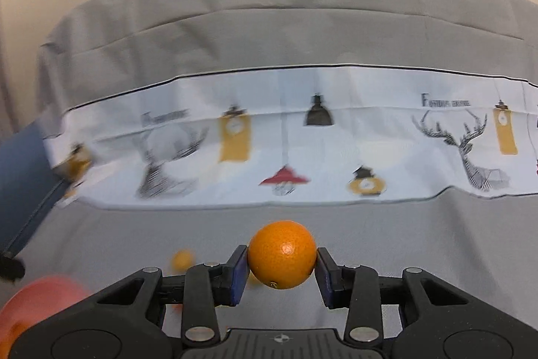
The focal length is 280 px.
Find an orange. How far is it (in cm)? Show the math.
Pixel: (282, 251)
Endpoints: (247, 254), (316, 254)
Apparent size = 316 - 247 = 69 px
Real size: about 3.2 cm
Distance from the camera = focal length * real size / apparent size = 280 * 3.2 / 69 = 13.0 cm
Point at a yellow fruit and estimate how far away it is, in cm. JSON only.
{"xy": [183, 260], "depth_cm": 32.7}
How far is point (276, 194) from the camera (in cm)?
44.5
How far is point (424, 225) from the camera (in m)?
0.36
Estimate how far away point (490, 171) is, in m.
0.45
